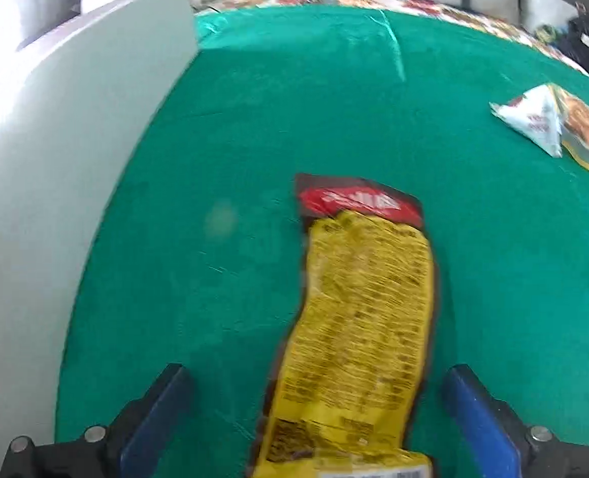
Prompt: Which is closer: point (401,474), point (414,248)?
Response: point (401,474)

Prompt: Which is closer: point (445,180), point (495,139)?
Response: point (445,180)

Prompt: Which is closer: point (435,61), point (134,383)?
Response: point (134,383)

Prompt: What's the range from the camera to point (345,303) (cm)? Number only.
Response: 10.6

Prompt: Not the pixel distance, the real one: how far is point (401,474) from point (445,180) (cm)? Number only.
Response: 15.0

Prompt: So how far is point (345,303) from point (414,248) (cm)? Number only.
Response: 3.8

